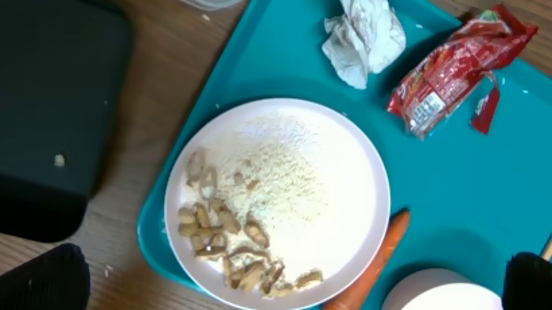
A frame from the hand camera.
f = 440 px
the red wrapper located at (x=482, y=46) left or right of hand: right
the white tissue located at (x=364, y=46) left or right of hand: right
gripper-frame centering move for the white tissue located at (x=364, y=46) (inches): right 2, down 1
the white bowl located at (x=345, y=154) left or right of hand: right
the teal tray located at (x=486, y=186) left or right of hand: right
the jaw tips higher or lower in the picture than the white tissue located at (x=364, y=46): lower
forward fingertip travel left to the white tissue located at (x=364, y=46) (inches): 10
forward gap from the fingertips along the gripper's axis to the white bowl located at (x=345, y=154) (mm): 246
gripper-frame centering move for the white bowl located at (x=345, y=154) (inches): right 2, down 5
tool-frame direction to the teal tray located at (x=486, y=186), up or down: down
